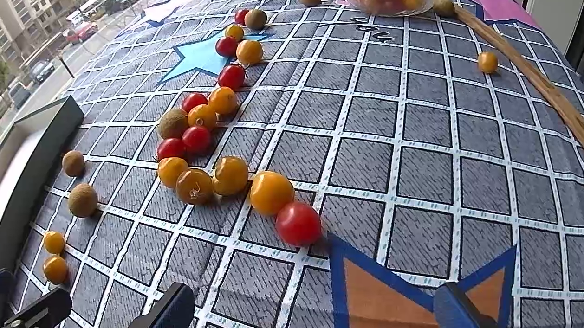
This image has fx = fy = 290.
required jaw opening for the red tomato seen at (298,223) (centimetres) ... 2.2
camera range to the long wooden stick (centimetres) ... 18.3
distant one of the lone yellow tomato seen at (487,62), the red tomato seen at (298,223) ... lone yellow tomato
